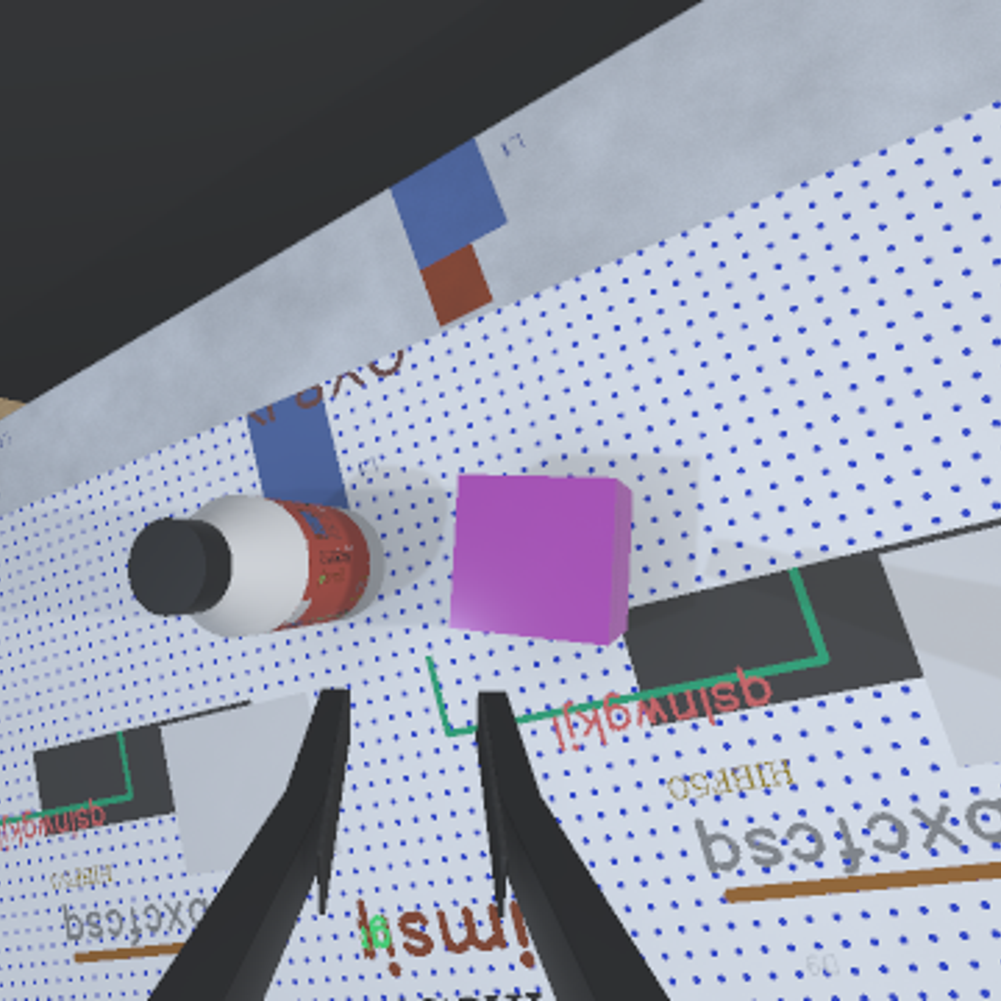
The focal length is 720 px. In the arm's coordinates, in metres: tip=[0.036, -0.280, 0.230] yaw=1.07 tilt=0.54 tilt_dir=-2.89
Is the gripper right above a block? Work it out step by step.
Block: at (543, 557)
Where the gripper would land: (559, 637)
Error right in the picture ≈ 0.006 m (as if seen from straight overhead; perspective puts the point's pixel left of the landing spot)
Error up in the picture ≈ 0.031 m
Picture right, in the arm's axes = (cos(yaw), sin(yaw)) = (cos(1.07), sin(1.07)) = (0.480, 0.877)
Picture up, in the arm's axes = (-sin(yaw), cos(yaw)) = (-0.877, 0.480)
Move = error right × picture right + error up × picture up = 0.006 × (0.480, 0.877) + 0.031 × (-0.877, 0.480) = (-0.024, 0.020) m
New position = tip + move = (0.036, -0.280) + (-0.024, 0.020) = (0.012, -0.260) m
Length of the move = √((-0.024)² + 0.020²) = 0.031 m
Lined up (within 0.02 m)? 0.031 ≥ 0.02, so no
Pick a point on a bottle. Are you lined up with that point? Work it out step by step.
Bottle: at (257, 565)
Where the gripper would land: (559, 637)
Error right in the picture ≈ -0.080 m
Error up in the picture ≈ 0.027 m
Picture right, in the arm's axes = (cos(yaw), sin(yaw)) = (cos(1.07), sin(1.07)) = (0.480, 0.877)
Picture up, in the arm's axes = (-sin(yaw), cos(yaw)) = (-0.877, 0.480)
Move = error right × picture right + error up × picture up = -0.080 × (0.480, 0.877) + 0.027 × (-0.877, 0.480) = (-0.062, -0.057) m
New position = tip + move = (0.036, -0.280) + (-0.062, -0.057) = (-0.026, -0.337) m
Length of the move = √((-0.062)² + (-0.057)²) = 0.084 m
Lined up (within 0.02 m)? 0.084 ≥ 0.02, so no
